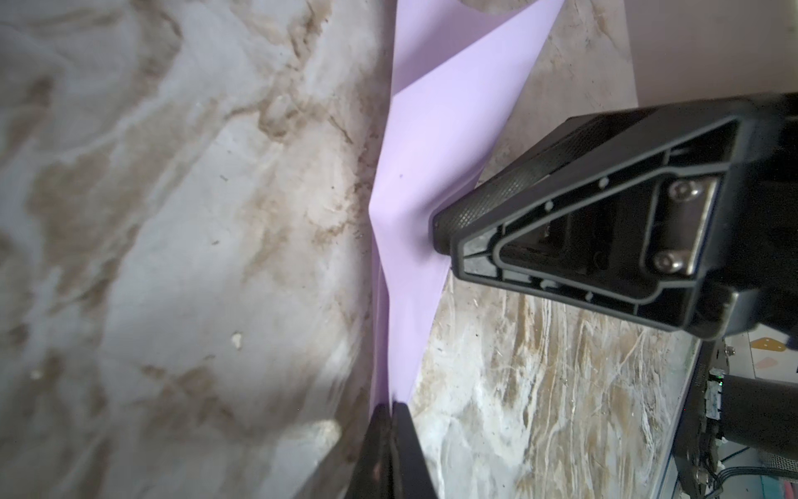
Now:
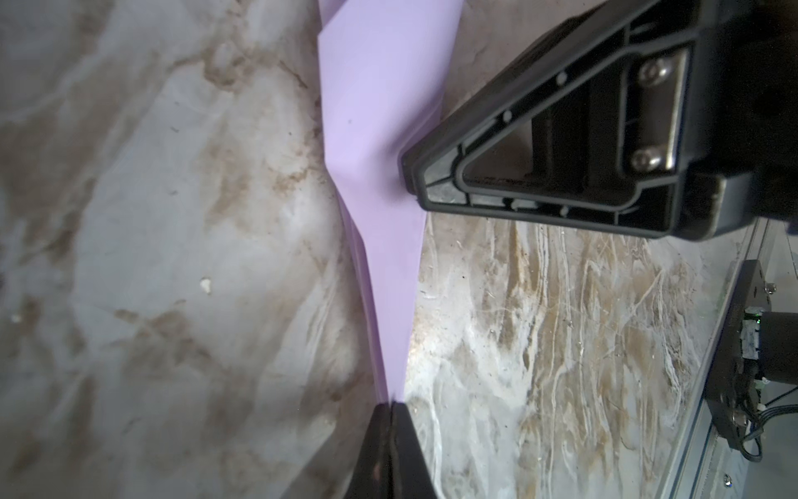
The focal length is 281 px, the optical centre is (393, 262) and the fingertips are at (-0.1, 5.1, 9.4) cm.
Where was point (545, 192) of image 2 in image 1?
[570, 275]
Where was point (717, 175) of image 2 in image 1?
[729, 287]
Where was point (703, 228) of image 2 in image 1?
[712, 330]
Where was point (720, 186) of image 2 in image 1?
[732, 297]
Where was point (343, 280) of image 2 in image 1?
[368, 337]
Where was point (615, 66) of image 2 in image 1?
[652, 180]
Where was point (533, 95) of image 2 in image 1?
[575, 191]
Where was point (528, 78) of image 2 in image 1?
[572, 176]
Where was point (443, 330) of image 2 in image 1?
[454, 389]
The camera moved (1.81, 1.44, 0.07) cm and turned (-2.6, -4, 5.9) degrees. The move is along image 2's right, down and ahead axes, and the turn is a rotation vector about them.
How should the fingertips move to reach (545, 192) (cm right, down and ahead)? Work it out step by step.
Match in image 1: (570, 275)
Lens distortion: small
With the camera's turn undone = (570, 275) rotated by (2.6, 4, -5.9) degrees = (599, 242)
Disparity in x = 599 − 545 = 54 px
Pixels from centre = 599 − 393 = 206 px
Depth = (focal length × move right − pixels from centre × move ahead) ÷ disparity = (281 × 1.81 − 206 × 0.07) ÷ 54 = (508.61 − 14.42) ÷ 54 = 494.19 ÷ 54 = 9.2 cm
Right of the camera ≈ 5.0 cm
Down from the camera ≈ -2.1 cm
From the fingertips = (right, down, depth) − fingertips = (5.0, -2.1, 9.2) − (-0.1, 5.1, 9.4) = (5.1, -7.2, -0.2) cm
Between the fingers? no
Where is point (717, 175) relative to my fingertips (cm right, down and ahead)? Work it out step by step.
Match in image 1: (729, 287)
Lens distortion: small
With the camera's turn undone = (729, 287) rotated by (2.6, 4, -5.9) degrees = (781, 237)
Disparity in x = 781 − 717 = 64 px
Pixels from centre = 781 − 393 = 388 px
Depth = (focal length × move right − pixels from centre × move ahead) ÷ disparity = (281 × 1.81 − 388 × 0.07) ÷ 64 = (508.61 − 27.16) ÷ 64 = 481.45 ÷ 64 = 7.5 cm
Right of the camera = (x − centre x) × depth ÷ focal length = (717 − 393) × 7.5 ÷ 281 = 8.6 cm
Down from the camera = (y − centre y) × depth ÷ focal length = (175 − 262) × 7.5 ÷ 281 = -2.3 cm
From the fingertips = (right, down, depth) − fingertips = (8.6, -2.3, 7.5) − (-0.1, 5.1, 9.4) = (8.7, -7.4, -1.9) cm
Between the fingers? no
